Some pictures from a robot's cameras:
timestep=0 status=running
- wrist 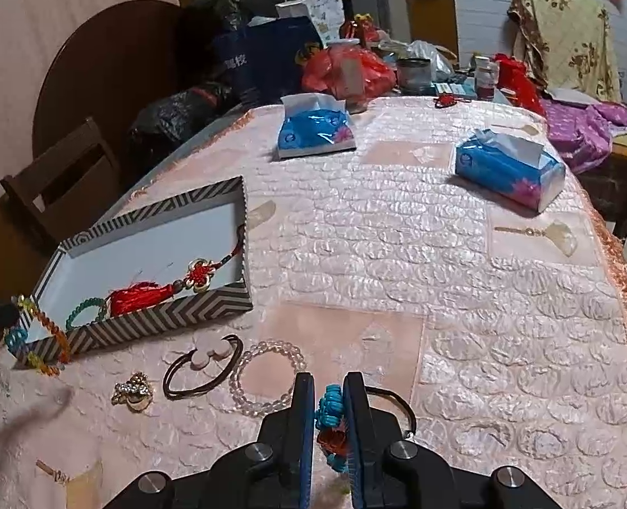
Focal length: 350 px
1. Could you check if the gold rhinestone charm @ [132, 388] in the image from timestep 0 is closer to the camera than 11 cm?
No
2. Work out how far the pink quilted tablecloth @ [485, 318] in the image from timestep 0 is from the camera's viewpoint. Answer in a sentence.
The depth of the pink quilted tablecloth @ [485, 318] in the image from timestep 0 is 25.7 cm.
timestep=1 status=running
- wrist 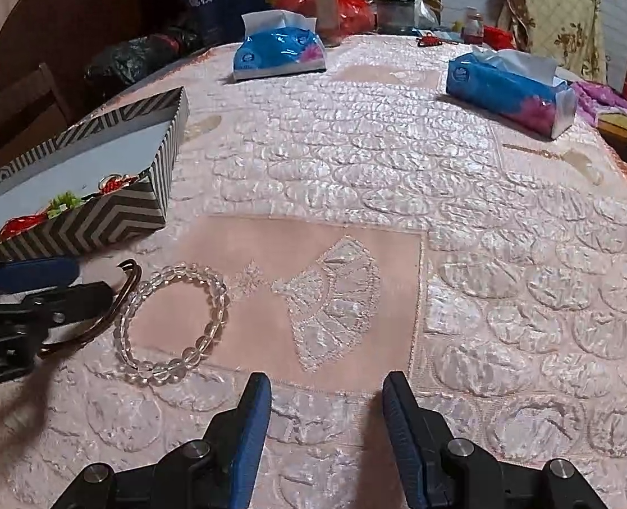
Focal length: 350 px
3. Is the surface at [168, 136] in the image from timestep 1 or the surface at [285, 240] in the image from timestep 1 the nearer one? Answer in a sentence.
Of the surface at [168, 136] in the image from timestep 1 and the surface at [285, 240] in the image from timestep 1, nearest the camera position is the surface at [285, 240] in the image from timestep 1.
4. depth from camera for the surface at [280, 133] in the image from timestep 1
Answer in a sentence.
The camera's distance to the surface at [280, 133] in the image from timestep 1 comes out to 28.6 cm.
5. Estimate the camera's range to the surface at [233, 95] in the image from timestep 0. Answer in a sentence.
The surface at [233, 95] in the image from timestep 0 has a depth from the camera of 116.7 cm.
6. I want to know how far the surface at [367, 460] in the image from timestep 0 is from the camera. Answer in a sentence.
The surface at [367, 460] in the image from timestep 0 sits 7.2 cm from the camera.
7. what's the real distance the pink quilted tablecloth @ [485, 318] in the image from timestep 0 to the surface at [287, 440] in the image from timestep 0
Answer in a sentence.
The segment joining the pink quilted tablecloth @ [485, 318] in the image from timestep 0 and the surface at [287, 440] in the image from timestep 0 has a length of 23.1 cm.
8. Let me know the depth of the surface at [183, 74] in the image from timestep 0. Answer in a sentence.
The surface at [183, 74] in the image from timestep 0 sits 128.5 cm from the camera.
